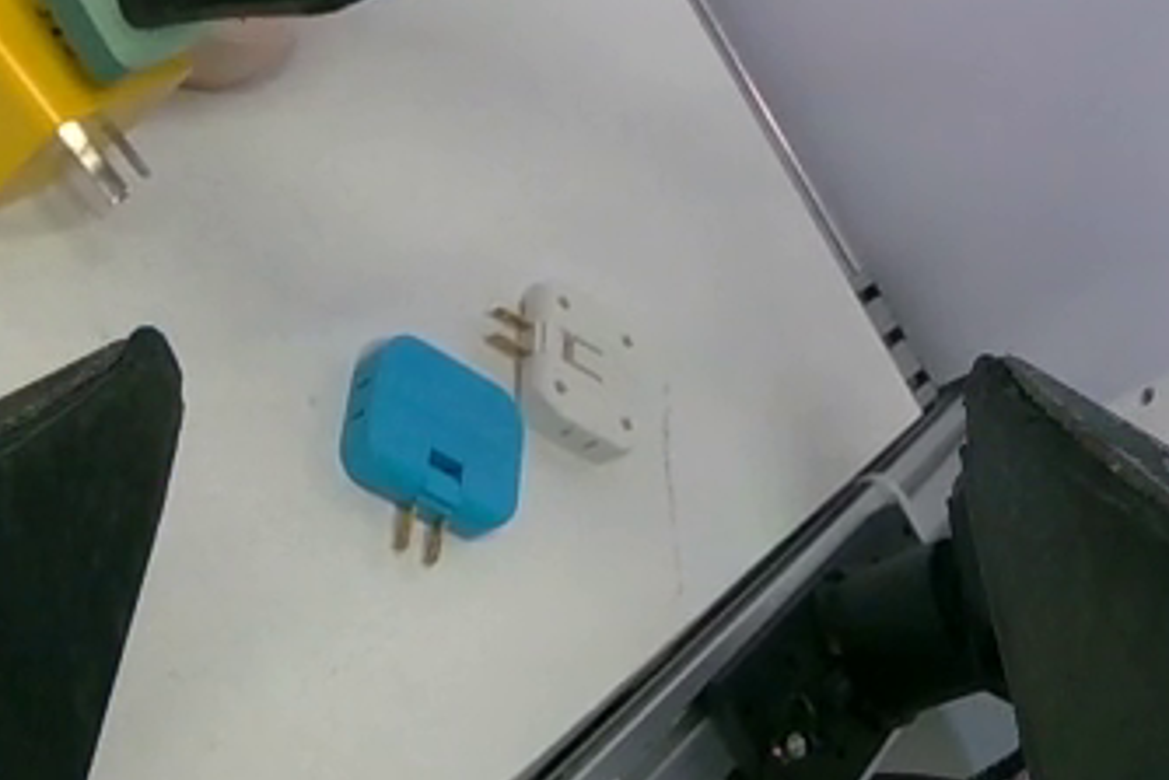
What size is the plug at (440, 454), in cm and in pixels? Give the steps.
Actual span ≈ 7.3 cm
Endpoints: (375, 348), (489, 532)
Span in the image = √((489 - 375)² + (532 - 348)²) = 216 px
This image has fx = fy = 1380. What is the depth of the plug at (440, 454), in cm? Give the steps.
Distance from the camera = focal length × actual span / span in the image = 1380 × 7.3 / 216 = 46.6 cm
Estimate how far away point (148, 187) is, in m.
0.439
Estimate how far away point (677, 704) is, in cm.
50.3
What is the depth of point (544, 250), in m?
0.581
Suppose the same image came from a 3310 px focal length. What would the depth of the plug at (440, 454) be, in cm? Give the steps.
Distance from the camera = focal length × actual span / span in the image = 3310 × 7.3 / 216 = 111.9 cm
